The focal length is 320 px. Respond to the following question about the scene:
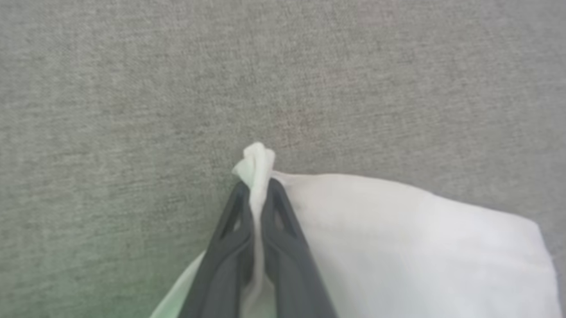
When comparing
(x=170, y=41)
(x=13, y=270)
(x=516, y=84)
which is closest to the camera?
(x=13, y=270)

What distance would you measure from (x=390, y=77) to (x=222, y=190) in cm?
7.7

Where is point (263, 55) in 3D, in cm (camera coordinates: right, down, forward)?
(-0.7, -3.8, 11.6)

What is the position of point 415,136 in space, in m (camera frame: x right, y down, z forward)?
(0.050, -0.009, 0.119)

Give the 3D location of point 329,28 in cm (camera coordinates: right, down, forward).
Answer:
(1.8, -5.1, 12.3)

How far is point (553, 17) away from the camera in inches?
5.87

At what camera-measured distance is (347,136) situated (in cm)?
11.4

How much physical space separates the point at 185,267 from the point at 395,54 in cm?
11.0

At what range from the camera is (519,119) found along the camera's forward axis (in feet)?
0.43

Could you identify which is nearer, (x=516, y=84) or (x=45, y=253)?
(x=45, y=253)

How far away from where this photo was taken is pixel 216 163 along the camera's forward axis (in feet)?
0.34

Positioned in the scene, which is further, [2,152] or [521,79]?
[521,79]

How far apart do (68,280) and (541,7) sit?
22.5 centimetres

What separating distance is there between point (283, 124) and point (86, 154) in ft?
0.21

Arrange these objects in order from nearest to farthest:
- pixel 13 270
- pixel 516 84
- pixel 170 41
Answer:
pixel 13 270 < pixel 170 41 < pixel 516 84

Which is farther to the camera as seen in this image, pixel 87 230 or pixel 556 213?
pixel 556 213

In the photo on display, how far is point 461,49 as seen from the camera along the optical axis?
133 millimetres

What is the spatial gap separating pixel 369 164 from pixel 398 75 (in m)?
0.04

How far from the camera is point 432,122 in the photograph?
0.12 meters

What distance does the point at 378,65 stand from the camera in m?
0.12

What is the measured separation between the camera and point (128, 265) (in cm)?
9.3

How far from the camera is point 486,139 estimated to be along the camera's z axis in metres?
0.12

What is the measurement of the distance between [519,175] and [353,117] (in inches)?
2.83
